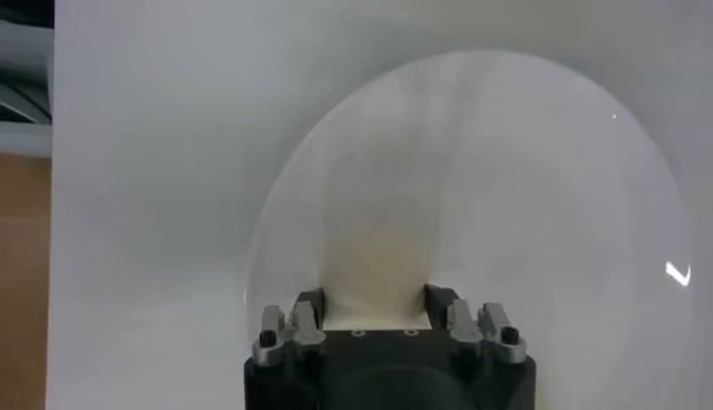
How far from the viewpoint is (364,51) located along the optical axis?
0.236 m

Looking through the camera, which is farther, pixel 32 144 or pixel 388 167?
pixel 32 144

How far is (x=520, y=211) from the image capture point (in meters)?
0.256

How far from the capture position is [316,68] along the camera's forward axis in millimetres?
232

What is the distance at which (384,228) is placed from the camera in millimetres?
251

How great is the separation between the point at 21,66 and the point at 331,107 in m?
0.716

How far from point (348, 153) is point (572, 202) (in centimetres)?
16.5

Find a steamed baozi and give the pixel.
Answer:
(377, 271)

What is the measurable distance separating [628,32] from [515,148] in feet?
0.424

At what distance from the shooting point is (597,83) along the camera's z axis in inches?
10.47

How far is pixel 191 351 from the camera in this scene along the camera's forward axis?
227 millimetres

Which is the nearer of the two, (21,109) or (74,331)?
(74,331)

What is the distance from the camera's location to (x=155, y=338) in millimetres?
223

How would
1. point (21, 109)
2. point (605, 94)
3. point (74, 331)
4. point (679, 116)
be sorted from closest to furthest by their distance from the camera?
point (74, 331)
point (605, 94)
point (679, 116)
point (21, 109)

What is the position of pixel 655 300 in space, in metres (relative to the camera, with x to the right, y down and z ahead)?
(0.229, 0.068, 0.281)

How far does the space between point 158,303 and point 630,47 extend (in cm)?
37.1

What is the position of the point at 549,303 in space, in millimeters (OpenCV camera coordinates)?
(139, 67, 265)

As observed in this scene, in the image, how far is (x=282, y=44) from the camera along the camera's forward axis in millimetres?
227
